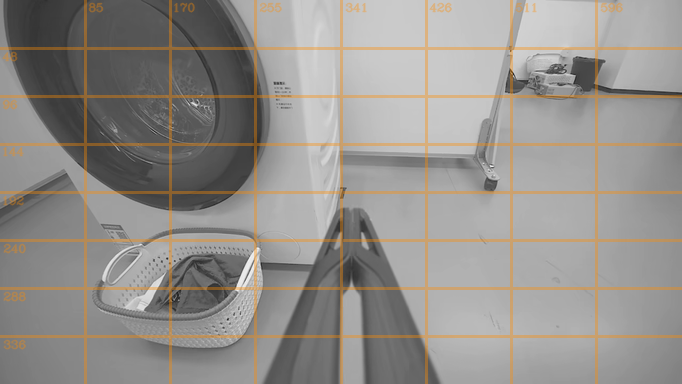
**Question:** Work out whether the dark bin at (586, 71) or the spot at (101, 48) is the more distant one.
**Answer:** The dark bin at (586, 71).

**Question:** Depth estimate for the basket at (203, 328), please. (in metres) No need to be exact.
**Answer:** 0.48m.

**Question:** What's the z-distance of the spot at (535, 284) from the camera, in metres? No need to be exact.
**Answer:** 0.63m.

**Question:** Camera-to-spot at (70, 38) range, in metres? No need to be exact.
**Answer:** 0.44m.

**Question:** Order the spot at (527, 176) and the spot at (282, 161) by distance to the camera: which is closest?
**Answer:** The spot at (282, 161).

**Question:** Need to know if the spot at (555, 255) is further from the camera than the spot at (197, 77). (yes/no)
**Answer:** Yes.

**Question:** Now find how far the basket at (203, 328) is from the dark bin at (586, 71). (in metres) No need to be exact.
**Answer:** 3.70m.

